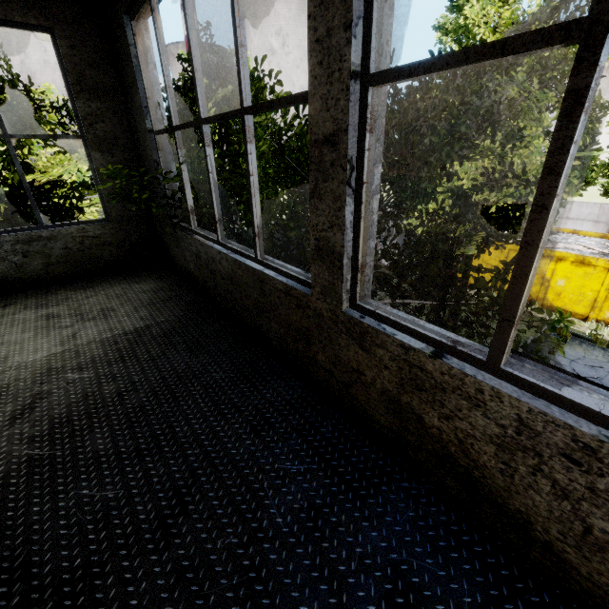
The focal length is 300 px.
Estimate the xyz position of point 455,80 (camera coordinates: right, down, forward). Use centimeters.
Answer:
(221, -329, 446)

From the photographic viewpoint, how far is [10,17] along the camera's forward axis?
3959 millimetres

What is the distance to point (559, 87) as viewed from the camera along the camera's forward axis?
6.58m

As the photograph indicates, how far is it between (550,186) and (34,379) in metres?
4.14

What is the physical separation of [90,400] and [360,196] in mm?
2811

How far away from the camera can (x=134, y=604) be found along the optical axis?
57.0 inches

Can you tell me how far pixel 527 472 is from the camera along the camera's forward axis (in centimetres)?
141

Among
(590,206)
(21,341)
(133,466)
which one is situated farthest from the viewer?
(590,206)

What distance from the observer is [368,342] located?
6.59 feet

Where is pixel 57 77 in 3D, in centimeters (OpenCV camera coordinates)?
(-4042, -3715, 4984)

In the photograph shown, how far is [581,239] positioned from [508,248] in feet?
10.3

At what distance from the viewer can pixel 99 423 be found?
2.45m

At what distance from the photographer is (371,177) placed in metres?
1.78

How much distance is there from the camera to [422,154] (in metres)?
4.91

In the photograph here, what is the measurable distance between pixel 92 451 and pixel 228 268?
209cm

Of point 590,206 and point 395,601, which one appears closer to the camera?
point 395,601

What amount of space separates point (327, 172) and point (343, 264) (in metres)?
0.57

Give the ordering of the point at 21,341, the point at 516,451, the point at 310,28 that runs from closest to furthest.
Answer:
1. the point at 516,451
2. the point at 310,28
3. the point at 21,341

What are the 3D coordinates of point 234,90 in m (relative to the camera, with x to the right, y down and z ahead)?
(-3.25, -9.92, 14.13)

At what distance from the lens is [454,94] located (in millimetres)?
4555

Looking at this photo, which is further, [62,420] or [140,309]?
[140,309]

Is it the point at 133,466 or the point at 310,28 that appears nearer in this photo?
the point at 310,28

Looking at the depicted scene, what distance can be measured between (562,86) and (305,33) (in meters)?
91.5
